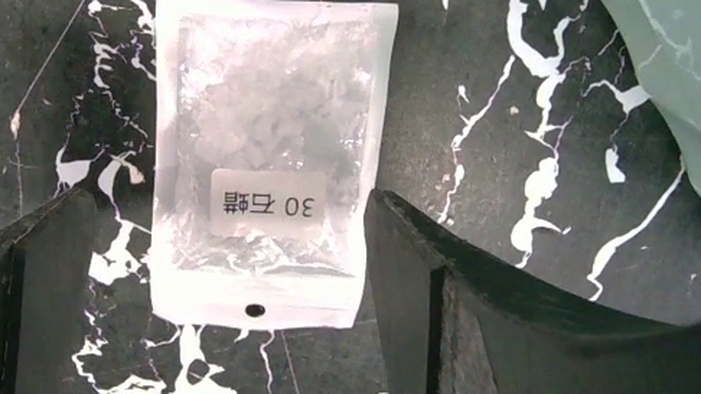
### Tell me whether the jaws would still fall short of the white packet at (273, 68) once pushed 1.8 cm along their axis. Write 1 for yes and 0 for no.
1

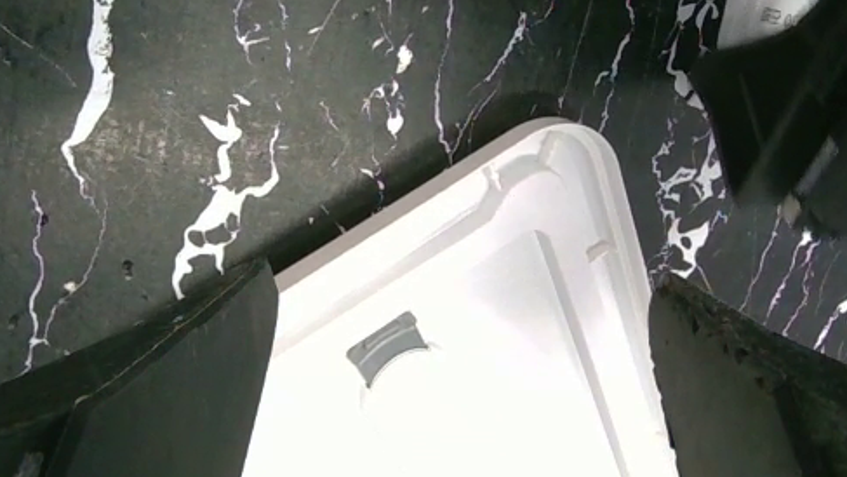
### Tell me whether the jaws would still fall short of the white lid at (458, 476) once pushed 2 cm along their axis. Write 1 for yes and 0 for no.
1

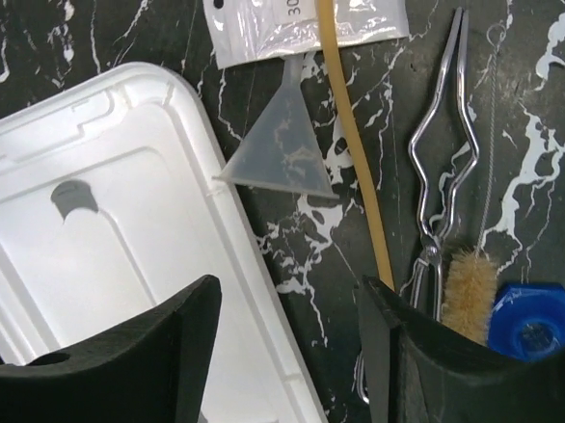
### Tell me whether the jaws would still fall short of the white packet at (260, 29) once pushed 30 cm along their axis. Write 1 for yes and 0 for no.
0

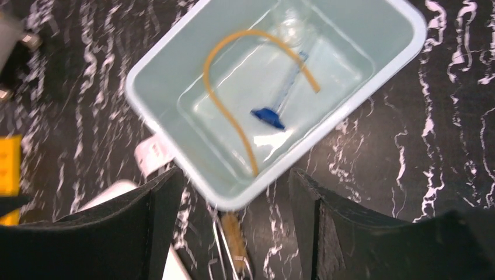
### Tell me whether the jaws would still fall short of the teal bin at (368, 33) once pushed 40 cm along their axis. Write 1 for yes and 0 for no.
0

